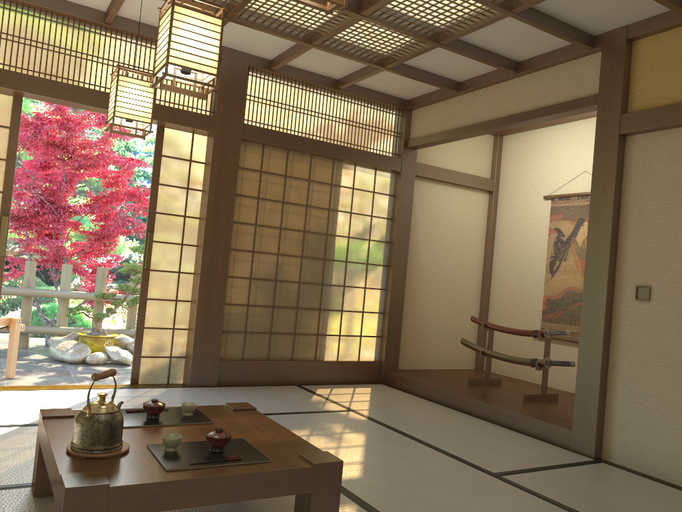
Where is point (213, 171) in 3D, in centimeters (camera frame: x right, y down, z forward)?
(-112, -74, 518)

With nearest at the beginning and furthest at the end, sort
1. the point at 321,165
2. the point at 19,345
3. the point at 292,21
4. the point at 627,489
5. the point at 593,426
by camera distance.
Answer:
the point at 627,489, the point at 593,426, the point at 292,21, the point at 321,165, the point at 19,345

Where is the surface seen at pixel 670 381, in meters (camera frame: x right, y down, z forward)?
(2.06, 0.78, 3.70)

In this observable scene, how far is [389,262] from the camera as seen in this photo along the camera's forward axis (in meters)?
6.25

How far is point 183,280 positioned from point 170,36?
316 cm

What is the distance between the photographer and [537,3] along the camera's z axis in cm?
374

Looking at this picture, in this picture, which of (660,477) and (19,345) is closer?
(660,477)

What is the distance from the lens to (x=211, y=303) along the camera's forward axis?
5188mm

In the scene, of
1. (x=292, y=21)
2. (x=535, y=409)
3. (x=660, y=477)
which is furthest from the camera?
(x=535, y=409)

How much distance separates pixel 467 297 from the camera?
6.84m

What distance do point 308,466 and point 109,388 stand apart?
312cm

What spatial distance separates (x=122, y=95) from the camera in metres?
3.40

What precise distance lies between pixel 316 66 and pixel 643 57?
2748mm

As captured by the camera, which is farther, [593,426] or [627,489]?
[593,426]

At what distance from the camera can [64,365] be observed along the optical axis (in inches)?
240

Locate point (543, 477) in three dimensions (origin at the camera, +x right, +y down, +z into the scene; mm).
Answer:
(1197, 1303, 3487)

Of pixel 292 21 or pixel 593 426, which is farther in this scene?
pixel 292 21

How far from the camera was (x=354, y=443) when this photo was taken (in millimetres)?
3835

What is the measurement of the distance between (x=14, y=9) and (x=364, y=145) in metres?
3.24

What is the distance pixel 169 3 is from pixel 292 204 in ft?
10.7

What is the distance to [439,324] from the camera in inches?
261

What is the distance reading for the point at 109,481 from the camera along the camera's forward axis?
75.2 inches

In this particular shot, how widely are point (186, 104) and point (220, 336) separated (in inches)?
80.7
